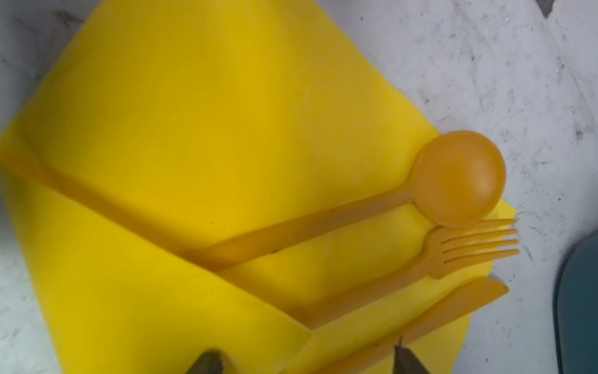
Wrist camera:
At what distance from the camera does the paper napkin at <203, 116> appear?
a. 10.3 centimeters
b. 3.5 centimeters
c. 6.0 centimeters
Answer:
a. 10.3 centimeters
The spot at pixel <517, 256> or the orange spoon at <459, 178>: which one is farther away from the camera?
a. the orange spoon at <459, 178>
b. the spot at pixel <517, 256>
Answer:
b. the spot at pixel <517, 256>
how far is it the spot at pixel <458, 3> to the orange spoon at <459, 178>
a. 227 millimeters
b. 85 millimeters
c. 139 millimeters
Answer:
b. 85 millimeters
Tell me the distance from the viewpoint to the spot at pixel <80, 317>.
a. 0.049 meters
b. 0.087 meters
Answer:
b. 0.087 meters
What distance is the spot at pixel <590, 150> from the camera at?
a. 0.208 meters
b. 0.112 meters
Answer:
a. 0.208 meters
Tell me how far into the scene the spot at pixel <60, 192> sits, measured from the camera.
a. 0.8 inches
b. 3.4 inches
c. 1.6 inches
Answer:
b. 3.4 inches
